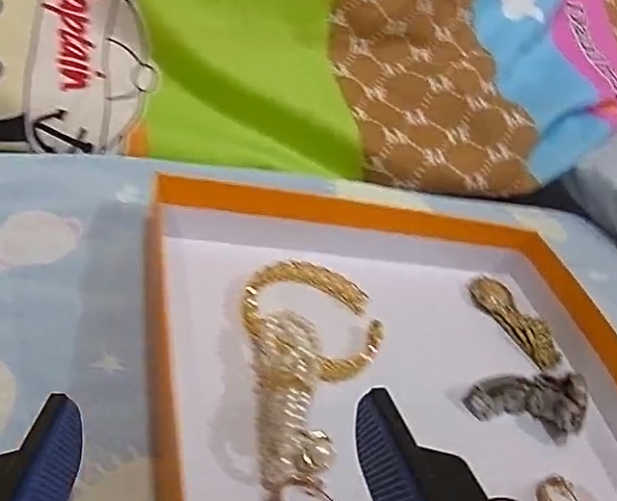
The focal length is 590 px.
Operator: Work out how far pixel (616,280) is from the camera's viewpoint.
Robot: about 366mm
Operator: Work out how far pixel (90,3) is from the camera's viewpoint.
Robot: about 314mm
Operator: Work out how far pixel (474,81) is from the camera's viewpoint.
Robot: about 423mm
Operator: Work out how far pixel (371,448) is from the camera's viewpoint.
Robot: about 112mm
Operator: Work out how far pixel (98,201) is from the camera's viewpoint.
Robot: about 251mm
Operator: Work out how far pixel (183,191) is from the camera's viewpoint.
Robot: about 242mm
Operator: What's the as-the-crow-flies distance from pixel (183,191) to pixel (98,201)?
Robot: about 42mm
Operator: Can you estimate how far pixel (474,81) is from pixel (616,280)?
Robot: about 177mm
